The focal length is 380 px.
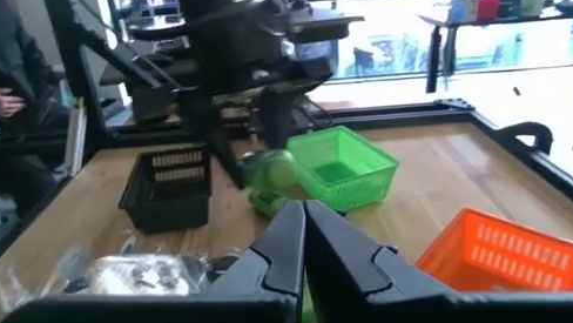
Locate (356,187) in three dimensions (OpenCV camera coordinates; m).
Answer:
(0.087, 0.032, 0.479)

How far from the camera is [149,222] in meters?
0.461

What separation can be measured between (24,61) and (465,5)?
2.266 metres

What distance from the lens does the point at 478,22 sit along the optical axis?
221.1cm

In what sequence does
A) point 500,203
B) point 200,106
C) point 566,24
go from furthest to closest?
point 566,24 → point 500,203 → point 200,106

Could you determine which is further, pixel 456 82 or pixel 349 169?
pixel 456 82

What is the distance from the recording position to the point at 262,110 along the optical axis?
13.57 inches

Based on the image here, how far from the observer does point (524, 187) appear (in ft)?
1.727

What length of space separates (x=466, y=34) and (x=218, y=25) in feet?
12.219

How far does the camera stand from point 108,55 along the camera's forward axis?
2.117 ft

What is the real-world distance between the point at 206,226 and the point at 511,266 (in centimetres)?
34.0

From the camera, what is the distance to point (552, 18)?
2218mm

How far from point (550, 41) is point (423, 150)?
3726 millimetres

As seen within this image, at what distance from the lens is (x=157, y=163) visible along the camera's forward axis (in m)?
0.575

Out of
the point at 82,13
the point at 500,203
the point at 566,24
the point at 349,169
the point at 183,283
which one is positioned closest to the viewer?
the point at 183,283

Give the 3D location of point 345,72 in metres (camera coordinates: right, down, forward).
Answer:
(0.563, -0.856, 3.620)

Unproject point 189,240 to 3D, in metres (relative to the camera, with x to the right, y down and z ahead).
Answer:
(-0.119, 0.096, 0.462)

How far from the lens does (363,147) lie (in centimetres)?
55.8

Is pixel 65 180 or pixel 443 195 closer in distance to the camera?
pixel 443 195

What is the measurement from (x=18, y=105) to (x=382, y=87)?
2.905 m

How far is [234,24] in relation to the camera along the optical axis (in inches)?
10.91

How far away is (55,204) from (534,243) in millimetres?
603

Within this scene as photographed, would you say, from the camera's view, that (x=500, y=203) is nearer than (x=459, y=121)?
Yes
